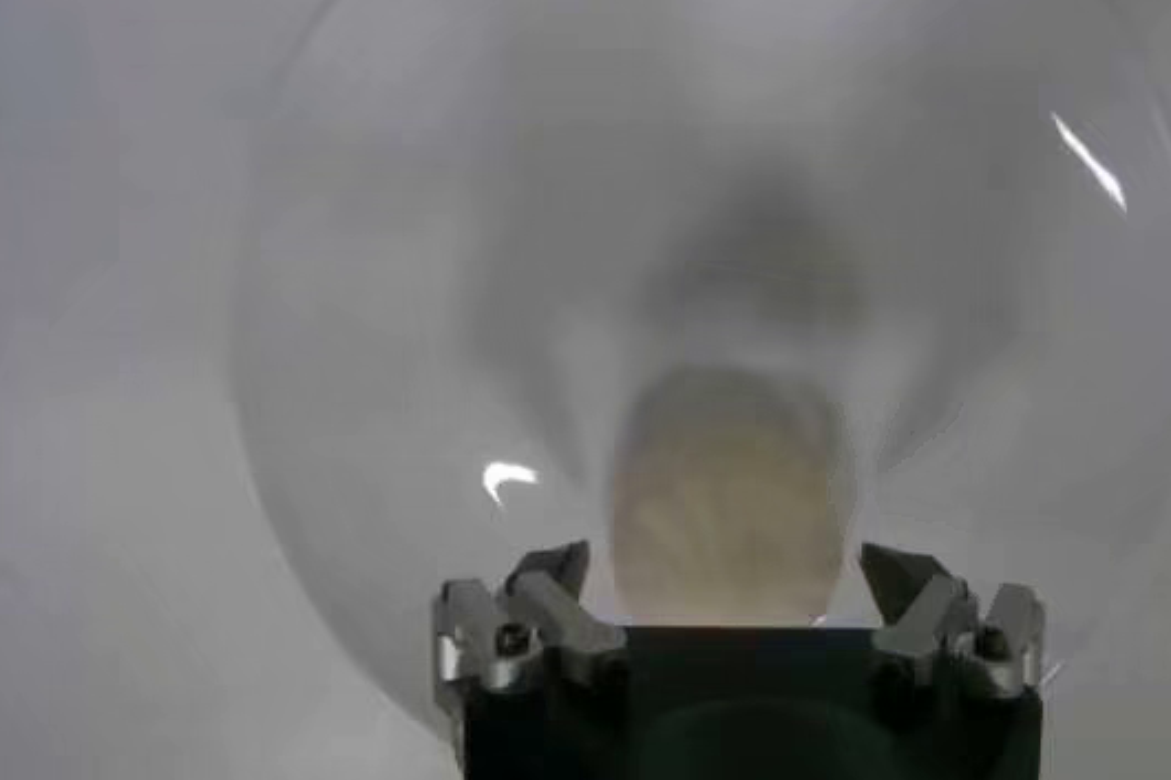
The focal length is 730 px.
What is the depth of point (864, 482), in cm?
26.8
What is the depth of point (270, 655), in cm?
26.6
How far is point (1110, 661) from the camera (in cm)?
28.3
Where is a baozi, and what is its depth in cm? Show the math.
Pixel: (725, 491)
Edge pixels: (610, 494), (853, 494)
Span in the image = 853 - 610 = 243 px
True span ~ 8.8 cm
Distance from the camera = focal length * true span / span in the image = 730 * 8.8 / 243 = 26.4 cm
